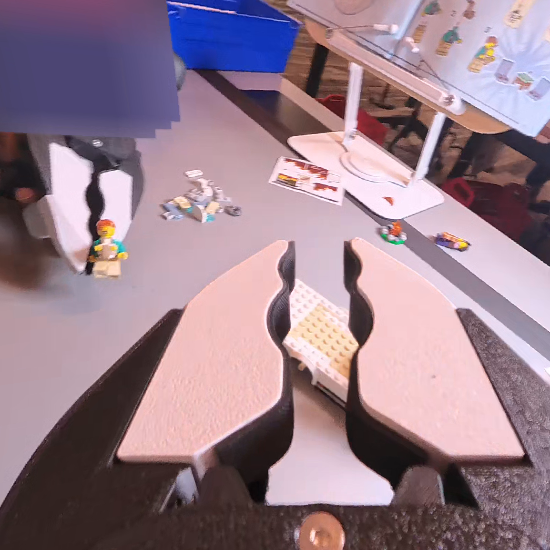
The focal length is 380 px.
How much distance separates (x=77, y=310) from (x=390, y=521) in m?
0.302

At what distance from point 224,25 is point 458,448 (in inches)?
30.93

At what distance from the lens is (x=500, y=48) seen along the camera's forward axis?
370 mm

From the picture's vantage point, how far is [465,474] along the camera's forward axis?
0.189 feet

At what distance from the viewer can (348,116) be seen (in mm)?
588

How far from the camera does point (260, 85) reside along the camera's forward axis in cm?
75.2

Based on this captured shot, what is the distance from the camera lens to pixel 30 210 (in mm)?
313

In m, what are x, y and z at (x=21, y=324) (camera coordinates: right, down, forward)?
(-0.171, 0.034, 0.291)

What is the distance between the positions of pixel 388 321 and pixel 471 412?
27 mm

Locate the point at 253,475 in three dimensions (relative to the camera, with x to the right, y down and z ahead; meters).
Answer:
(-0.003, 0.038, 0.075)

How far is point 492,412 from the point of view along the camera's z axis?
6.6 cm

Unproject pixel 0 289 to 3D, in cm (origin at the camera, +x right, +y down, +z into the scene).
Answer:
(-19.5, 1.0, 30.8)

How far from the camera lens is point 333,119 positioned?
71.7cm

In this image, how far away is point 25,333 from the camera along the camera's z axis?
0.938ft

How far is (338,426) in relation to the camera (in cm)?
27.5
